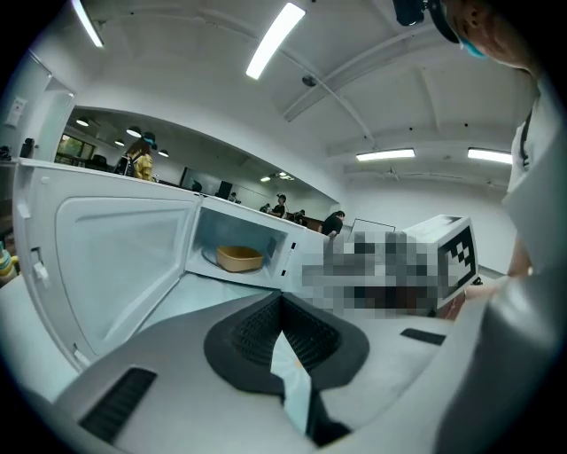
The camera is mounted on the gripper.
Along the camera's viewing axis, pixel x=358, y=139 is two hundred seventy centimetres out.
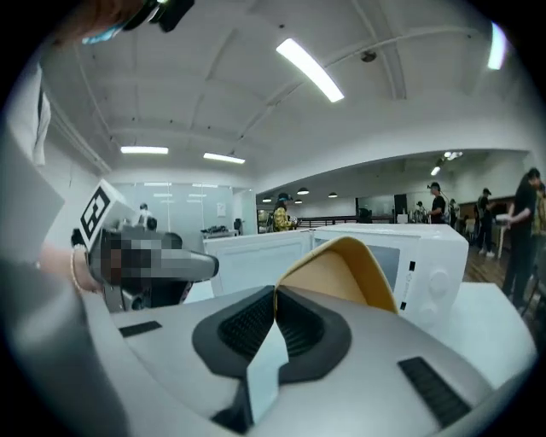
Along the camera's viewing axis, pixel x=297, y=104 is two hundred forty-five centimetres out.
